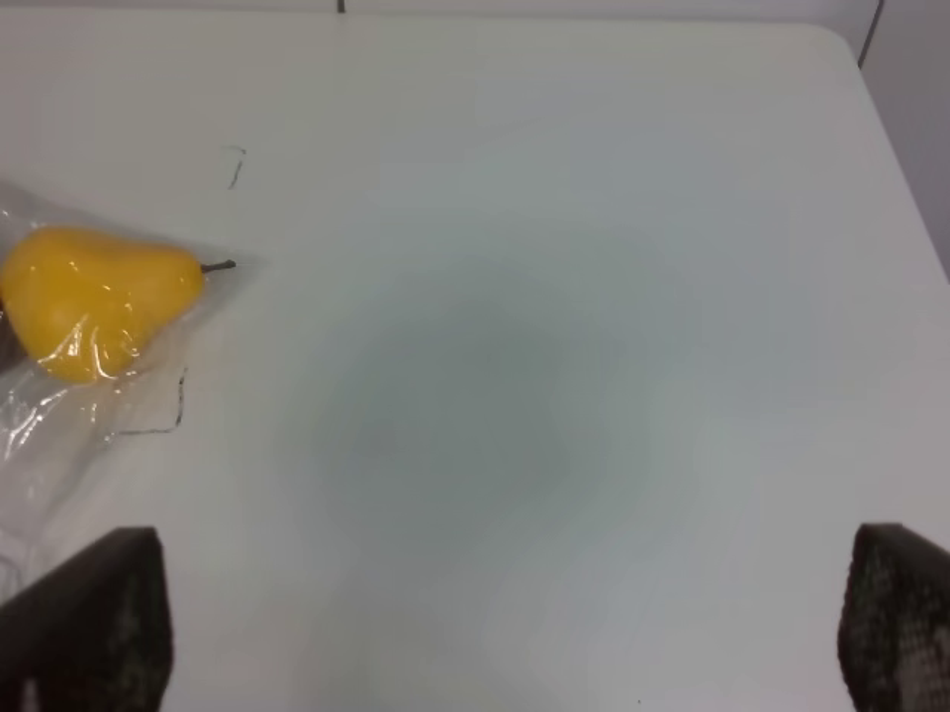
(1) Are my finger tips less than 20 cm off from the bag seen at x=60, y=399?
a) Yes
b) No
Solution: b
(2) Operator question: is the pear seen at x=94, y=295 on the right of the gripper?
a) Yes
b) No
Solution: b
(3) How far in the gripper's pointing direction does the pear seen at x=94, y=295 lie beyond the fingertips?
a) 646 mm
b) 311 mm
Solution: b
